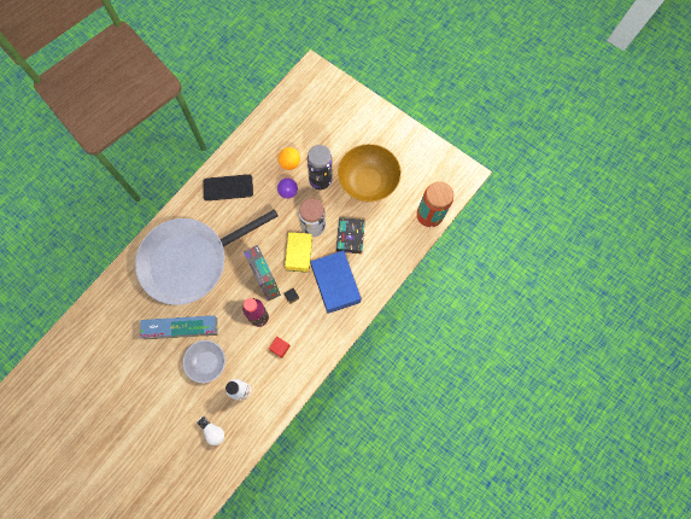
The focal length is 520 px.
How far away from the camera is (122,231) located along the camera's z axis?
226.2 cm

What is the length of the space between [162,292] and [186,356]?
0.19m

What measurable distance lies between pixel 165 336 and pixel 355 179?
667 millimetres

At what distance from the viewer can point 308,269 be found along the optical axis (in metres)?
1.38

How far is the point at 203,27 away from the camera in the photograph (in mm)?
2585

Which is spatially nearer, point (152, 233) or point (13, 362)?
point (152, 233)

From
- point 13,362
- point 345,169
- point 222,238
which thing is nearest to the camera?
point 222,238

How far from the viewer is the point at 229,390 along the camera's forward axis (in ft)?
3.82

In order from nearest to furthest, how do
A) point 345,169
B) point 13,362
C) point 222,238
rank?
point 222,238 → point 345,169 → point 13,362

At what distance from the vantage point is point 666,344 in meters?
2.18

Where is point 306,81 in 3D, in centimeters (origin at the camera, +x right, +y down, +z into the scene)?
(-11.6, -52.7, 157.4)

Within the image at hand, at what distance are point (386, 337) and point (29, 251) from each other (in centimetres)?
161.5

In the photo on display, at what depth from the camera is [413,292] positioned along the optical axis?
221.4cm

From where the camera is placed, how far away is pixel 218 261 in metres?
1.39

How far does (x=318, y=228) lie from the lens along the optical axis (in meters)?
1.38

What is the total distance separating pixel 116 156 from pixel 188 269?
1.27 metres

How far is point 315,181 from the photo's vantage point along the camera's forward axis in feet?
4.66

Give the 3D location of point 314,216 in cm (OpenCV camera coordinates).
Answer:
(-8.0, -10.7, 131.9)

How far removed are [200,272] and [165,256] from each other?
110mm

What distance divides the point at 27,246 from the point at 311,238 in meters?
1.57

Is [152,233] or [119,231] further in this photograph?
[119,231]

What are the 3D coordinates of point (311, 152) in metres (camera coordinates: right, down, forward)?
(-0.087, -0.271, 1.343)
